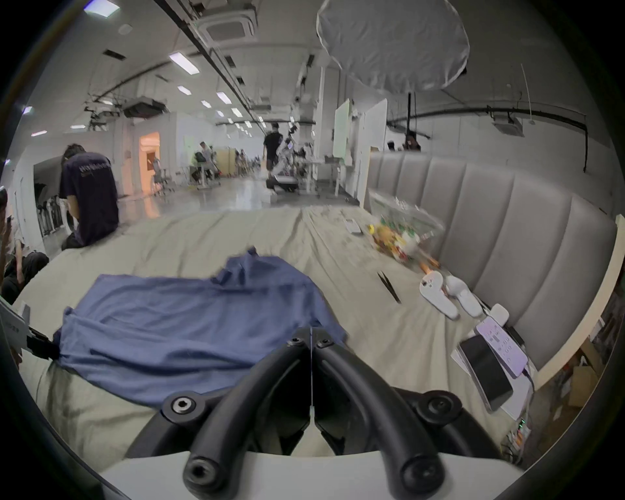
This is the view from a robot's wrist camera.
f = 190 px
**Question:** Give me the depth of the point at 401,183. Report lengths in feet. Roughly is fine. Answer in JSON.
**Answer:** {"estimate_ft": 2}

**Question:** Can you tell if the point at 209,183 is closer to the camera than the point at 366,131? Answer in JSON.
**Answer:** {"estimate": false}

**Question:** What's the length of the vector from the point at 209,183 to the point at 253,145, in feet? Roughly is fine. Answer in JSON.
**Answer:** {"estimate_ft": 8}

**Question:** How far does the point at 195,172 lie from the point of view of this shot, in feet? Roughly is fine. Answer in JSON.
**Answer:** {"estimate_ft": 16}

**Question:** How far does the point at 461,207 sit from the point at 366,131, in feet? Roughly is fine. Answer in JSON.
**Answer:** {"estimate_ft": 10}

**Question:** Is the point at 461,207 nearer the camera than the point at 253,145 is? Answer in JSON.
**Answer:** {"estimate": true}

